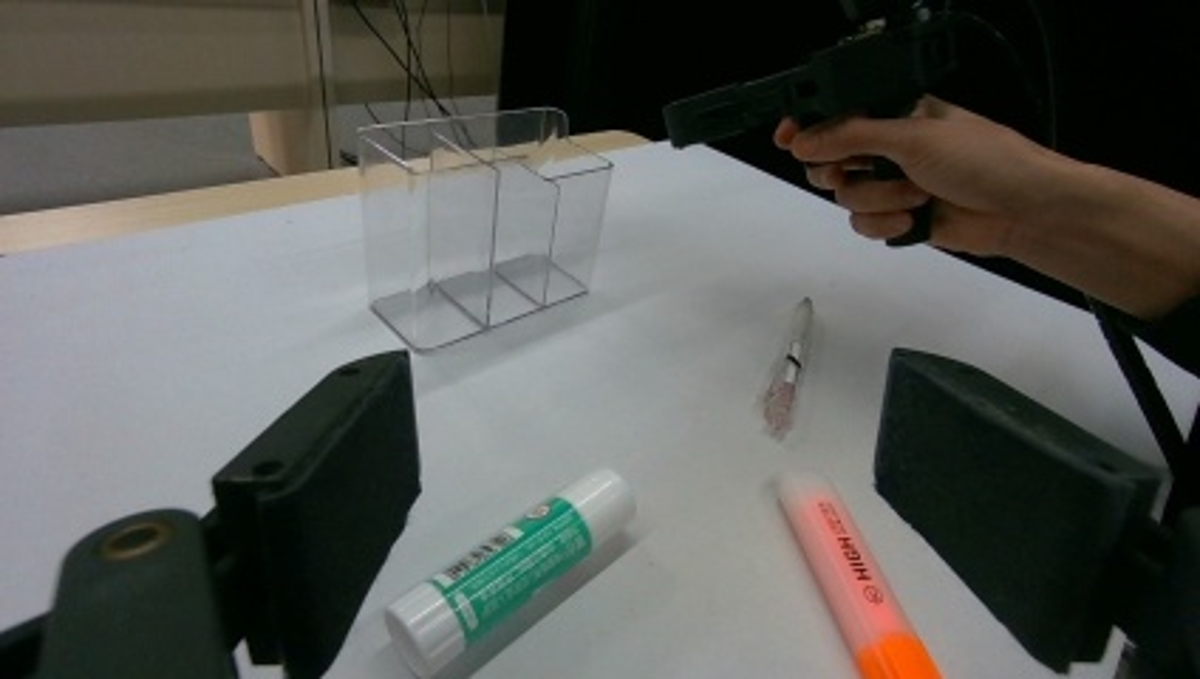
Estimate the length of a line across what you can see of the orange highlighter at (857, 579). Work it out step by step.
True size ≈ 2.3 cm
Opposite edges: (825, 599), (876, 569)
Size in pixels = sqrt((876 - 825)^2 + (599 - 569)^2) = 59 px
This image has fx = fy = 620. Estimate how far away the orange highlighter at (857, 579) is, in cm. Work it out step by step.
Depth = focal length * true size / size in pixels = 620 * 2.3 / 59 = 24.2 cm
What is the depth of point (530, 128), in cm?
36.7
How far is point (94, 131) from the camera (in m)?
2.008
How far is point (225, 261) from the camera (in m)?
0.363
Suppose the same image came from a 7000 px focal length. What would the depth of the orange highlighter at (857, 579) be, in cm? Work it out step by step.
Depth = focal length * true size / size in pixels = 7000 * 2.3 / 59 = 272.9 cm
